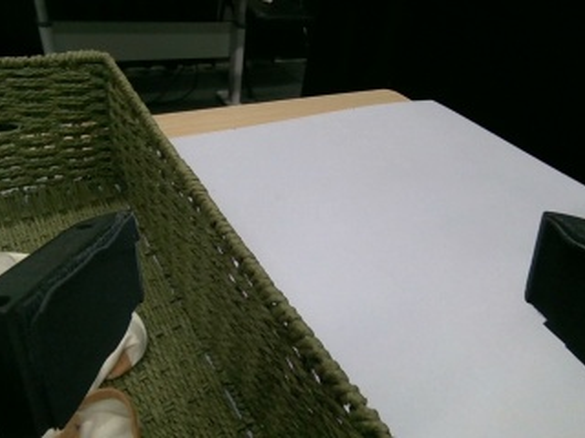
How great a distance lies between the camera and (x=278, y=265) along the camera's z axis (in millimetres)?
338

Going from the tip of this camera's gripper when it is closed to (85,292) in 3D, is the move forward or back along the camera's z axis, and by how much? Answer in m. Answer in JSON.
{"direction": "back", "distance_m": 0.042}

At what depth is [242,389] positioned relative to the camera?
228 mm

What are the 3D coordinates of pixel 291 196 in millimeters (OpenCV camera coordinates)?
(0, -24, 416)

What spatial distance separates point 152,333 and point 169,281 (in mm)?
44

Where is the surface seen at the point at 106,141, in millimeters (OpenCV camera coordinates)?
(-165, -69, 359)

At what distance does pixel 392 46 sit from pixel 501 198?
950mm

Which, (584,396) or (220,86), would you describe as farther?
(220,86)

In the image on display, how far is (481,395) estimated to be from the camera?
27.3 cm

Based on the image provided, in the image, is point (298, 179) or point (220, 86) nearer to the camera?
point (298, 179)

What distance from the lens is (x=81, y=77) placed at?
31.5 centimetres

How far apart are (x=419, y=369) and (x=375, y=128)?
37.7cm

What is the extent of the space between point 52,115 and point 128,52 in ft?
4.789

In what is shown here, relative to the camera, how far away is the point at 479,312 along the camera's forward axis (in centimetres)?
33.1

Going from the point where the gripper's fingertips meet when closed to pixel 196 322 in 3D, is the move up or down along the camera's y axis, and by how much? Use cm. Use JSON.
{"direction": "down", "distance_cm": 6.1}

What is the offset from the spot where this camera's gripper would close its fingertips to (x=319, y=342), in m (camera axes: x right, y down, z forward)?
(-0.004, 0.038, 0.034)

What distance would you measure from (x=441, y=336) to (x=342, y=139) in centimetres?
30.2

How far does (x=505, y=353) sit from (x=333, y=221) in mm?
186

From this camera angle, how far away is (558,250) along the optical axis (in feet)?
0.259

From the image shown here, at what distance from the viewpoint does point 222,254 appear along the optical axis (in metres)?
0.194

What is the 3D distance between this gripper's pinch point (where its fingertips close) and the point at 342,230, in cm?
27.5

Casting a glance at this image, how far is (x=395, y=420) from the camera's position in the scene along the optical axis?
9.87 inches

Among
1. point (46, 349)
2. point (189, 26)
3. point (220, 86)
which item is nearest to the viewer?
point (46, 349)

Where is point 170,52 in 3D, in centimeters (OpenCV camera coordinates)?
(-50.8, -70.2, 167.8)

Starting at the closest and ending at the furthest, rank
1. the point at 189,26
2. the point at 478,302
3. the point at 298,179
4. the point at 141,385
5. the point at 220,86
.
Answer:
the point at 141,385
the point at 478,302
the point at 298,179
the point at 189,26
the point at 220,86

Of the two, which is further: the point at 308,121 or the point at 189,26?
the point at 189,26

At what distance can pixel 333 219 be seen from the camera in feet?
1.301
